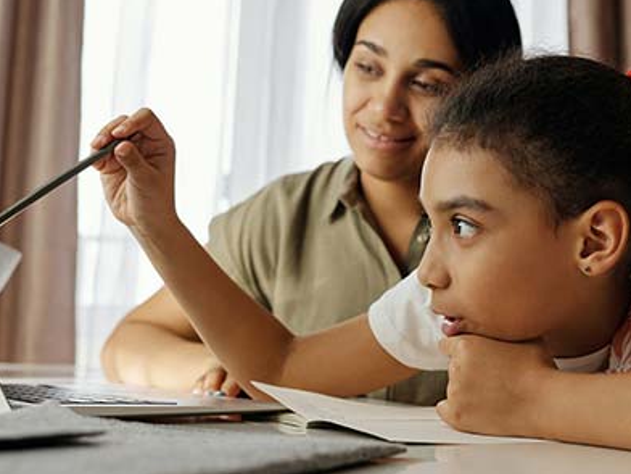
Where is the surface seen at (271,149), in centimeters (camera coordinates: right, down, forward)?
(-11, -22, 243)

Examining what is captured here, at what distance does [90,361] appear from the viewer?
2263mm

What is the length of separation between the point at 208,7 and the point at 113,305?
0.75 metres

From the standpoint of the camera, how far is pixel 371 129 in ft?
4.73

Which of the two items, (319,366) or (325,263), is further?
(325,263)

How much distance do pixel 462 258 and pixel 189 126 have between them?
5.07 feet

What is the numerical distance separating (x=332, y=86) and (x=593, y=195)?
164 centimetres

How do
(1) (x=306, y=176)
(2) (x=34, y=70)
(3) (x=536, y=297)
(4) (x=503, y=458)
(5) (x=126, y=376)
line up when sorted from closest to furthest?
(4) (x=503, y=458)
(3) (x=536, y=297)
(5) (x=126, y=376)
(1) (x=306, y=176)
(2) (x=34, y=70)

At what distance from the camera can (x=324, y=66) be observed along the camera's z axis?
2482mm

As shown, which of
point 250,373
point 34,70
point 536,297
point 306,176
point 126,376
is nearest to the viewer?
point 536,297

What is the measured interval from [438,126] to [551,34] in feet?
6.26

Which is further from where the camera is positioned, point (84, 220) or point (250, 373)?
point (84, 220)

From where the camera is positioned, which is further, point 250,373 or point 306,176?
point 306,176

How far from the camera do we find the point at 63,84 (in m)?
2.17

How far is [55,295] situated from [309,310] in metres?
0.88

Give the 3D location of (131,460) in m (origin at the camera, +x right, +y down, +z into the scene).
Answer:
(-0.07, 0.09, 0.39)

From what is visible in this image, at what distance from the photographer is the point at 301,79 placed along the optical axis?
246 cm

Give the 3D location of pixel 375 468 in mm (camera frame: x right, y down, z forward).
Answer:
(32, 123, 520)

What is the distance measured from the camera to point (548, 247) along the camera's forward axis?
87 centimetres

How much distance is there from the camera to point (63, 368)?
57.5 inches

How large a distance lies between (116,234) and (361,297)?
96 centimetres

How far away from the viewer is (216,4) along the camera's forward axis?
2380 mm

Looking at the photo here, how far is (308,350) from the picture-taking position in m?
1.09
